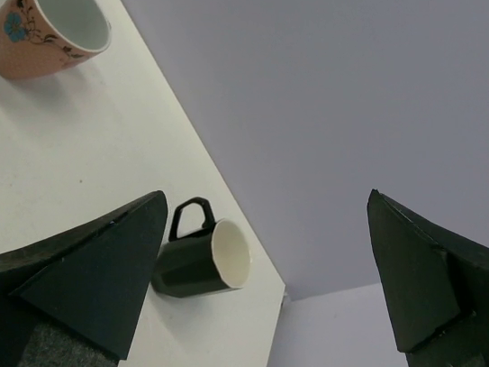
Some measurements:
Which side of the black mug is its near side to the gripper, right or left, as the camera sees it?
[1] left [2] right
2
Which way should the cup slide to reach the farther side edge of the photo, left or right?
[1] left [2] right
2
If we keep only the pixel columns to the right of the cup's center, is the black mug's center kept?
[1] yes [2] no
1
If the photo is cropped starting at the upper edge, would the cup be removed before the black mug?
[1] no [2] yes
2
